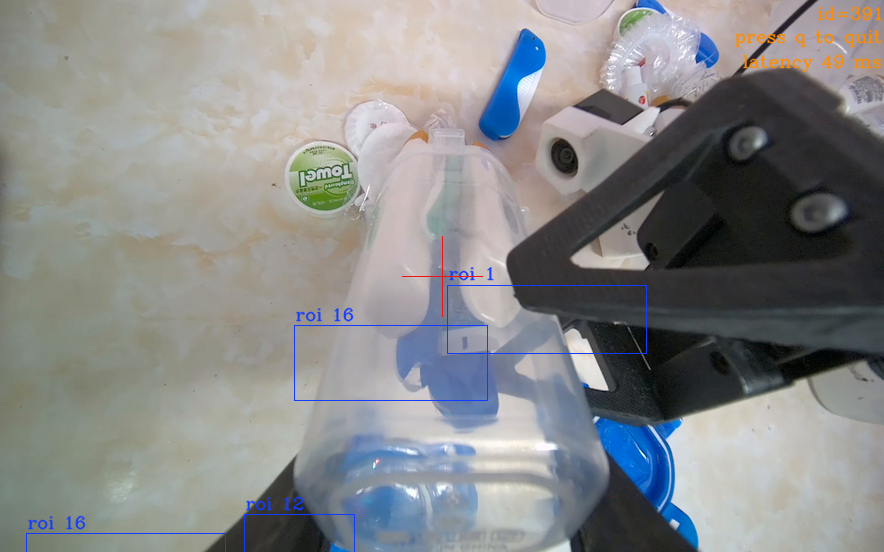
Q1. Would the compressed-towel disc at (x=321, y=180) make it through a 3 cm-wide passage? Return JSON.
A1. {"value": false}

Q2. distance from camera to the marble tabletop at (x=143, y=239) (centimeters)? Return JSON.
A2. {"value_cm": 17.7}

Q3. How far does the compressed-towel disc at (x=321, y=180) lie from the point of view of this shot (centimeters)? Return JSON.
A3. {"value_cm": 20.5}

